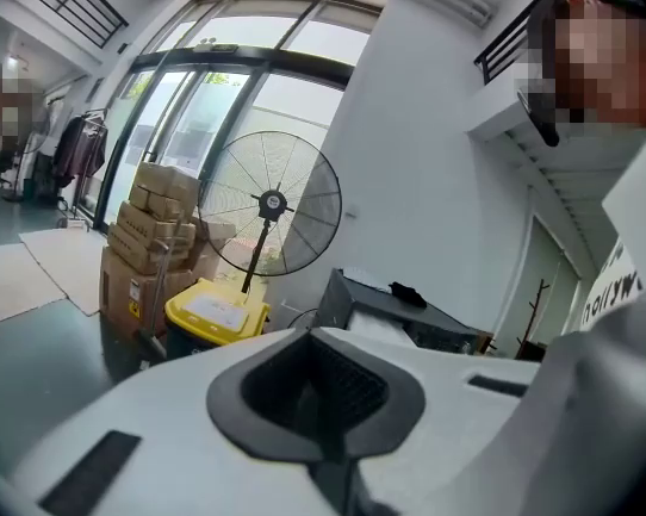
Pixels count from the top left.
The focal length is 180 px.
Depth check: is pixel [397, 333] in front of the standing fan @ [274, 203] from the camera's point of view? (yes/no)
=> yes
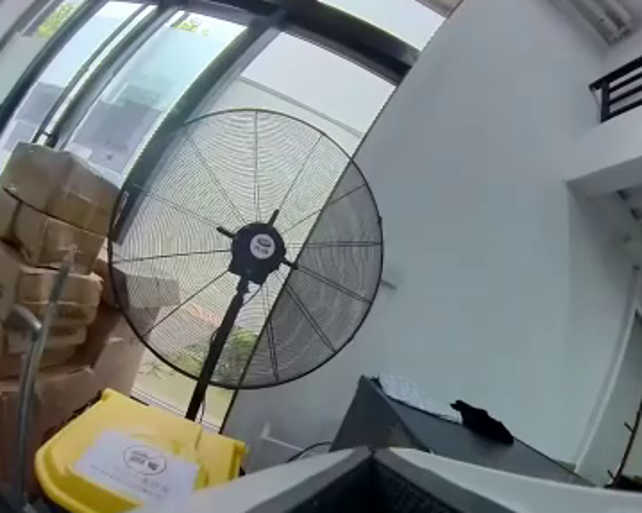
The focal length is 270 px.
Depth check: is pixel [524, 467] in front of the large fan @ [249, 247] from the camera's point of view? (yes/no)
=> yes
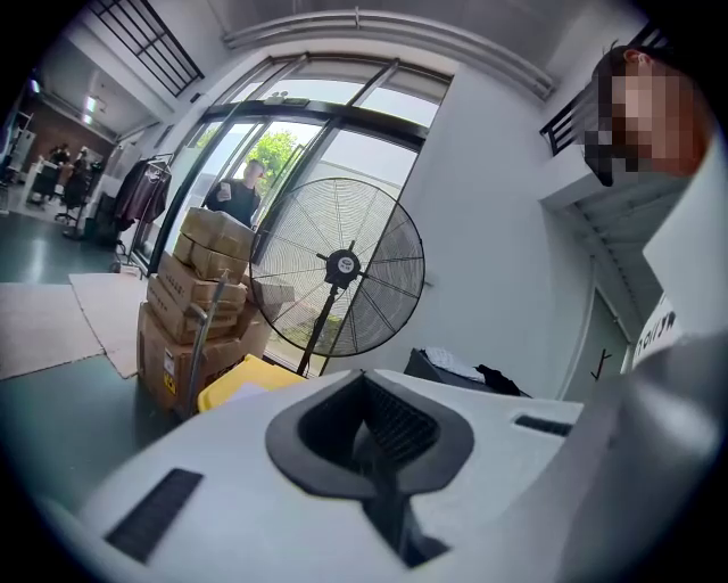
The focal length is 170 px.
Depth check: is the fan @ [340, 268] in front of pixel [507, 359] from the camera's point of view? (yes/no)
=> yes
